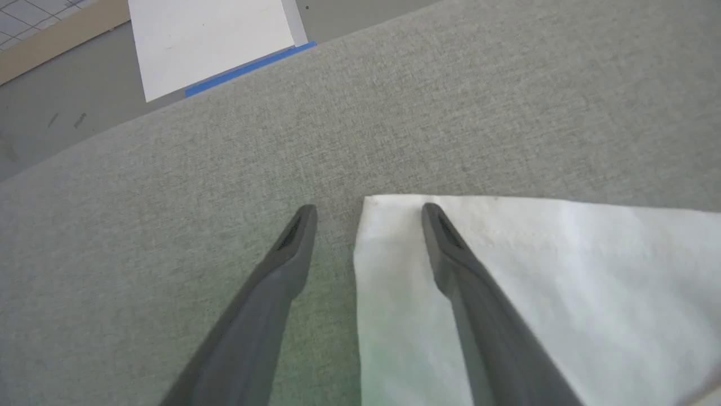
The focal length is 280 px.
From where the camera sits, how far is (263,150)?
11.6 cm

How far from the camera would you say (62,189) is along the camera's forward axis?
0.408 ft

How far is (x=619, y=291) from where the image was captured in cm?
8.3

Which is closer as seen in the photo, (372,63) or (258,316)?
(258,316)

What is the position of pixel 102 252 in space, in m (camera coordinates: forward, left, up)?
(0.115, 0.112, -0.026)

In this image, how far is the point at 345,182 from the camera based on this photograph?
0.110m

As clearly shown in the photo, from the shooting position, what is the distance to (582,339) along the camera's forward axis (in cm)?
8.2

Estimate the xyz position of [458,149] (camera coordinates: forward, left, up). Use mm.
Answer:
(104, -38, 17)

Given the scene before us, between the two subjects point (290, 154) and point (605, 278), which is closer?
point (605, 278)

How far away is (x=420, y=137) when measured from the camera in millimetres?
108

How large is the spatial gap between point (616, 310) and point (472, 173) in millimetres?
62

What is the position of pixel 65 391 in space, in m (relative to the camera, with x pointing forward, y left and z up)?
(0.110, 0.129, -0.087)

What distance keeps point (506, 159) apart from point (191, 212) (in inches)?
4.97

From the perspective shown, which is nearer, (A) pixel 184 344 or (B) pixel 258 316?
(B) pixel 258 316

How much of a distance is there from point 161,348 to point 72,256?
0.201 ft

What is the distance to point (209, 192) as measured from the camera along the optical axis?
0.376 ft

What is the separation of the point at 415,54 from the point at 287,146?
0.067 metres

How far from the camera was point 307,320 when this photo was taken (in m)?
0.102

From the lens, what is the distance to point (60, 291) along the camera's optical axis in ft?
0.379

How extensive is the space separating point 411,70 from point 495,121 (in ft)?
0.132
